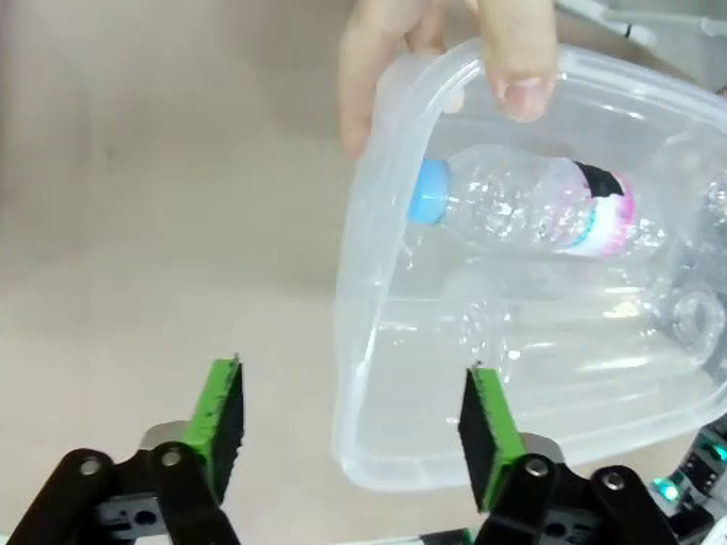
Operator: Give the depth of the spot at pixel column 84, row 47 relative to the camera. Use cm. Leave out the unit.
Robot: 30
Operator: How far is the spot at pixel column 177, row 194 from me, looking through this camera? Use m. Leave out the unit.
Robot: 0.36
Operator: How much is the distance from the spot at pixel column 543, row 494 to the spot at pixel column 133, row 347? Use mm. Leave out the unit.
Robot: 377
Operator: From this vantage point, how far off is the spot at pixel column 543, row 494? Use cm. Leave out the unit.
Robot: 10
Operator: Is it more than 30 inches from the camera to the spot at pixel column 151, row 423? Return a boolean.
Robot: False
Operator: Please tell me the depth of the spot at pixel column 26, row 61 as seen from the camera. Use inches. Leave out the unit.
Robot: 11
